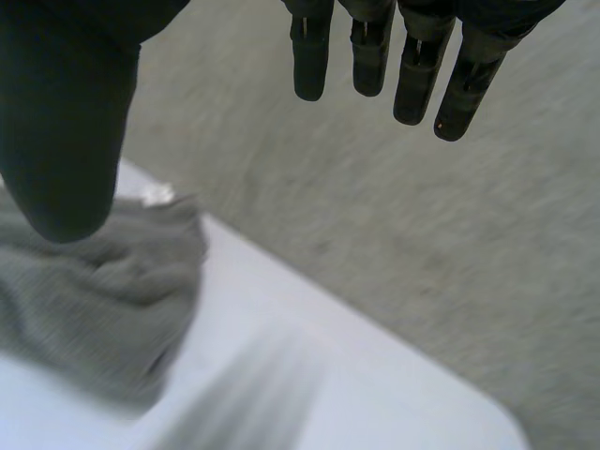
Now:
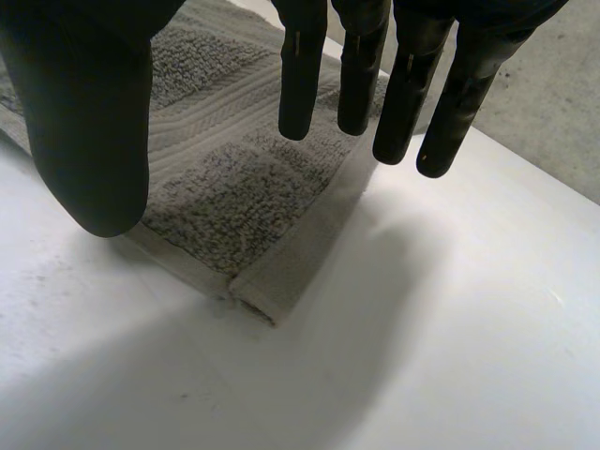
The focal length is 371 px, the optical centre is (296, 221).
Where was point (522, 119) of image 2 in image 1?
[337, 274]
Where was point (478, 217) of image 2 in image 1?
[309, 378]
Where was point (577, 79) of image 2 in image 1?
[364, 251]
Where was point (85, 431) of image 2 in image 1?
out of view
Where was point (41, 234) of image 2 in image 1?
out of view
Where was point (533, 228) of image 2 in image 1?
[346, 374]
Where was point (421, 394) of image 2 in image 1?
out of view
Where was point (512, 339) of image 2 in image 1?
out of view
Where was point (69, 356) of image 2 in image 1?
out of view
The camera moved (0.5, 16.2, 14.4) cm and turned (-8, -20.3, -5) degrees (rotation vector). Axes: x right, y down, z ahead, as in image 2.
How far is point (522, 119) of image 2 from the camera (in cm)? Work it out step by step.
Match in image 1: (337, 274)
Lens distortion: small
Without the rotation = (337, 274) rotated by (8, 20.3, 5) degrees = (477, 234)
Disparity in y = 234 − 119 = 115 px
Pixels from centre = 234 − 221 = 13 px
Depth = (focal length × move down − pixels from centre × move ahead) / disparity = (371 × 16.2 − 13 × 14.4) / 115 = (6010.2 − 187.2) / 115 = 5823 / 115 = 50.6 cm
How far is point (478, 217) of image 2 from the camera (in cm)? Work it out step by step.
Match in image 1: (309, 378)
Lens distortion: small
Without the rotation = (309, 378) rotated by (8, 20.3, 5) degrees = (432, 335)
Disparity in y = 335 − 217 = 118 px
Pixels from centre = 335 − 221 = 114 px
Depth = (focal length × move down − pixels from centre × move ahead) / disparity = (371 × 16.2 − 114 × 14.4) / 118 = (6010.2 − 1641.6) / 118 = 4368.6 / 118 = 37.0 cm
